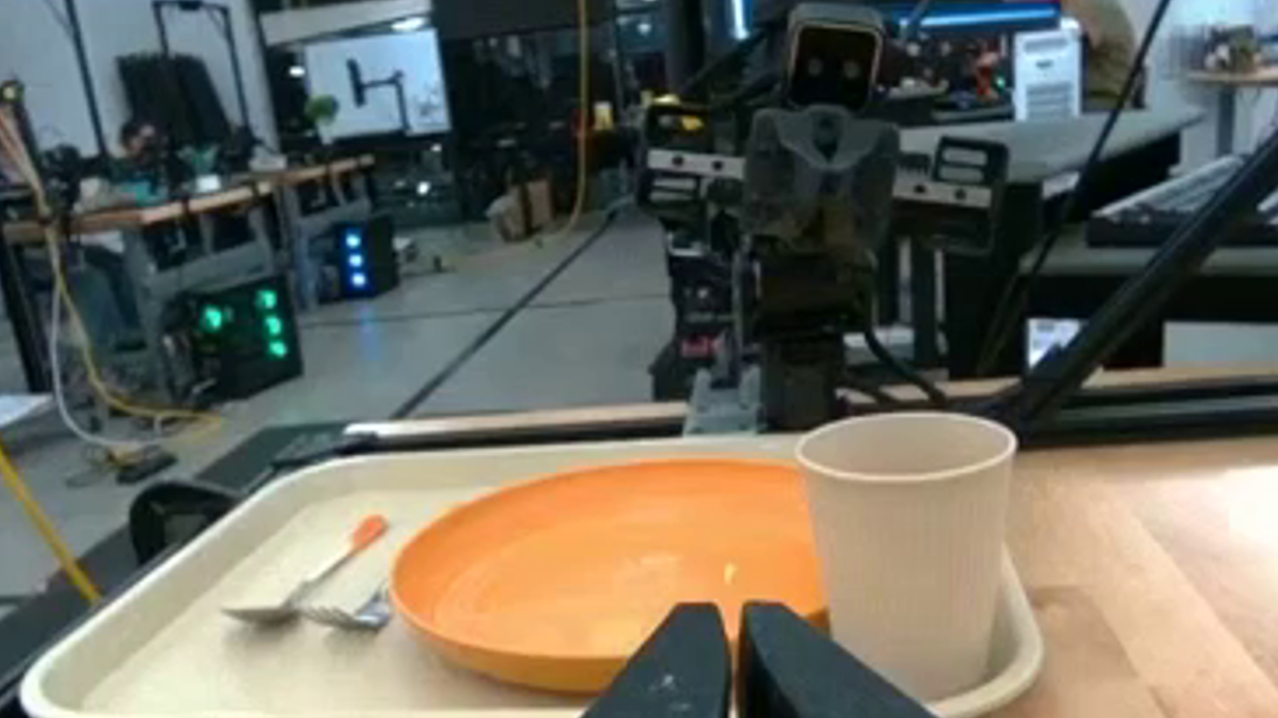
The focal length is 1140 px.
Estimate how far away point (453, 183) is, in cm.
591.9
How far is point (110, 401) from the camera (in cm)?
454.1
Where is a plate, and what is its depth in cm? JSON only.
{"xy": [547, 576], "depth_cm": 60.9}
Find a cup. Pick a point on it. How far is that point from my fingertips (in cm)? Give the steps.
Where the fingertips would meet: pixel (726, 667), depth ~ 11.0 cm
Cup: pixel (936, 562), depth ~ 41.6 cm
Ahead = object depth - fingertip depth = 41.6 - 11.0 = 30.6 cm
Right of the fingertips ~ 10.6 cm
Down from the fingertips ~ 1.5 cm
Total distance = sqrt(ahead**2 + right**2 + down**2) = sqrt(30.6**2 + 10.6**2 + 1.5**2) = 32.4 cm
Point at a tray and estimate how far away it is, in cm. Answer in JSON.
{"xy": [159, 674], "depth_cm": 56.1}
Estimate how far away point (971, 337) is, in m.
1.019
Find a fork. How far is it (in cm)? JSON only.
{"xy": [369, 621], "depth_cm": 57.6}
